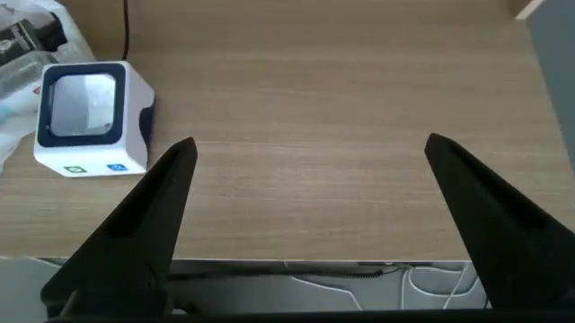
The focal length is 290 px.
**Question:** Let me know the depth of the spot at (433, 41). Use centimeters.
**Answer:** 43.2

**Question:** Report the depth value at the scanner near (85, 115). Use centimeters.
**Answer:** 29.6

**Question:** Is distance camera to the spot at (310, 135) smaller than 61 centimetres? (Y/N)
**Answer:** Y

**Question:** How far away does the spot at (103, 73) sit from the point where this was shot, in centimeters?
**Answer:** 31.0

